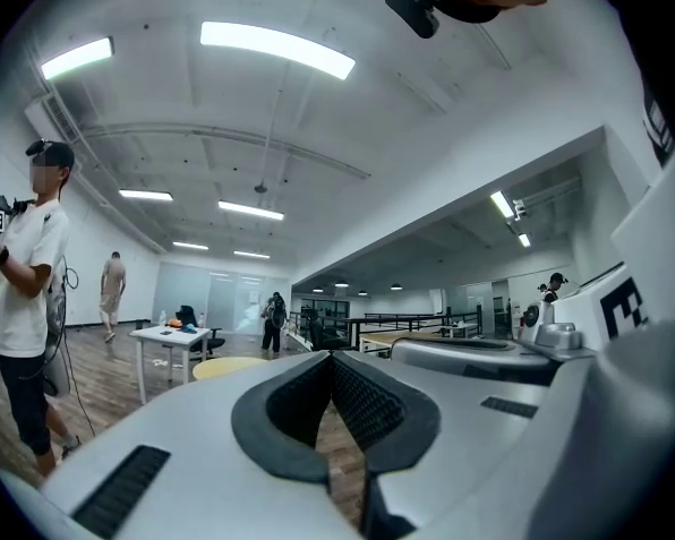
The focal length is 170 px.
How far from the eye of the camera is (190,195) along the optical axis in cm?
342.5

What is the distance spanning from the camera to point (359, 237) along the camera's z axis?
2.92 metres

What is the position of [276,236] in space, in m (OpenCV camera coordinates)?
(-2.283, -1.288, 6.149)

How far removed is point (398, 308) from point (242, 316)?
21.859 ft

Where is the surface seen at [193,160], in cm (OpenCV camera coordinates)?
(-284.0, -218.6, 237.9)

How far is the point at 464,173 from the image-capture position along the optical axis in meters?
1.33

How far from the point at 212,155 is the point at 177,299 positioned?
552.6cm

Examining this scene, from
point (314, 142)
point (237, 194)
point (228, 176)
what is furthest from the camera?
point (237, 194)

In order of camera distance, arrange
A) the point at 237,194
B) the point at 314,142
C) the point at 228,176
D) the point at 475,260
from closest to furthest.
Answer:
the point at 314,142 < the point at 228,176 < the point at 237,194 < the point at 475,260

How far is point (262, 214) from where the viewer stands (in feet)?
9.92

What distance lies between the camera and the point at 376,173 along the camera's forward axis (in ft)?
8.65

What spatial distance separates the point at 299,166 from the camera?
2928 millimetres

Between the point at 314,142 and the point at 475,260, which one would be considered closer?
the point at 314,142

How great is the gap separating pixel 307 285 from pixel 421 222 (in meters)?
6.11

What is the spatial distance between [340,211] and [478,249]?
601.6 centimetres

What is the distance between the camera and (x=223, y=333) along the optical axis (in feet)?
17.82

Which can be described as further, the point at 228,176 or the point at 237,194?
the point at 237,194

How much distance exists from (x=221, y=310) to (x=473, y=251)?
33.793 ft

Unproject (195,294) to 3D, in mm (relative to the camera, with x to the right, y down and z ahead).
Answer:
(-5380, 971, 5296)

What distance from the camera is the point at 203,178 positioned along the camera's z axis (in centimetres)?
294.0

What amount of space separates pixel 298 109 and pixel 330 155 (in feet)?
2.98

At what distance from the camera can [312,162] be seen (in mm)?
2565
